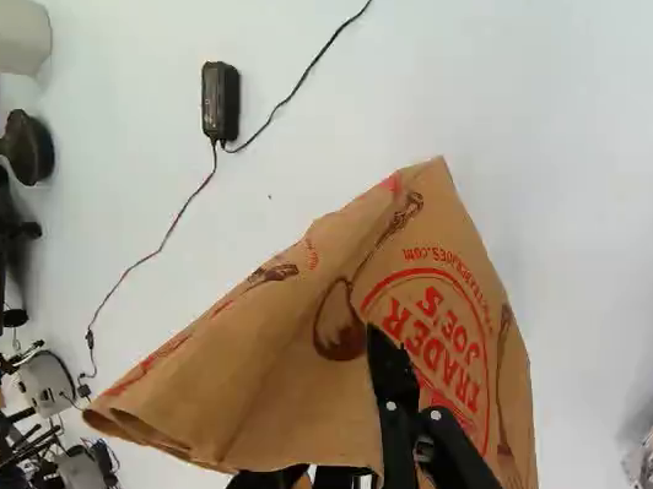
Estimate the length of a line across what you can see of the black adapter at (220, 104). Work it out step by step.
True size ≈ 9.5 cm
Endpoints: (201, 104), (239, 104)
Size in pixels = 239 − 201 = 38 px
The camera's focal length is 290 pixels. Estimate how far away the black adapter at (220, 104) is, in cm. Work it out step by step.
Distance from the camera = focal length × true size ÷ size in pixels = 290 × 9.5 ÷ 38 = 72.5 cm
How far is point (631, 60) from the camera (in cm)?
43.3
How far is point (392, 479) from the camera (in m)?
0.097
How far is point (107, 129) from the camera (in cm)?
103.5
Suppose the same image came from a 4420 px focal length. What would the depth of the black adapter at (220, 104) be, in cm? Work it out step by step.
Distance from the camera = focal length × true size ÷ size in pixels = 4420 × 9.5 ÷ 38 = 1105.0 cm
